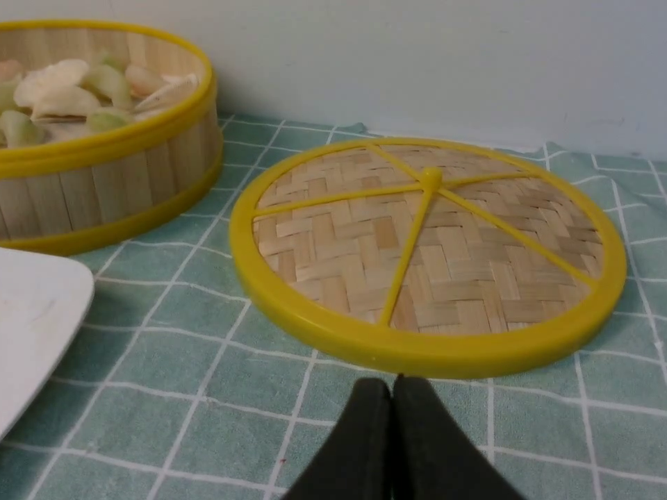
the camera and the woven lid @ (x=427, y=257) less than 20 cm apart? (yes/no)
No
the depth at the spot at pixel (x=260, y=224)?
Around 37.8 cm.
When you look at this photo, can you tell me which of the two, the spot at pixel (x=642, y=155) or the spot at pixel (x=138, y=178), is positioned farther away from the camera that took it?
the spot at pixel (x=642, y=155)
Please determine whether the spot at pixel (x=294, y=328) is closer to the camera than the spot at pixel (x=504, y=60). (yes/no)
Yes
